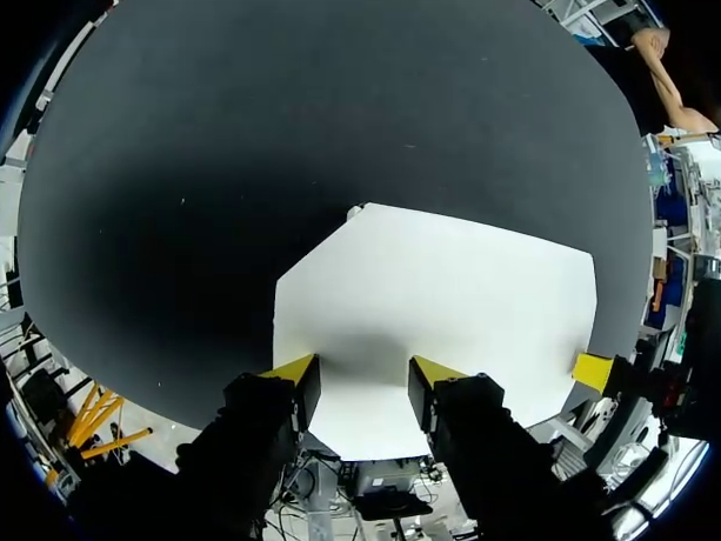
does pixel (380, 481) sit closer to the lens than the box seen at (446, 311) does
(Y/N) N
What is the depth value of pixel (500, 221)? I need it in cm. It's about 16.4 cm away.
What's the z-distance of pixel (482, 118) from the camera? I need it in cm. Around 15.4 cm.
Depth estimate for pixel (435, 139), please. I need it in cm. Somewhere near 15.0 cm.
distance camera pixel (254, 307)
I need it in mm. Somewhere near 145 mm.
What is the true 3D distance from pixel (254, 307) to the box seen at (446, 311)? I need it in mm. That's roughly 112 mm.
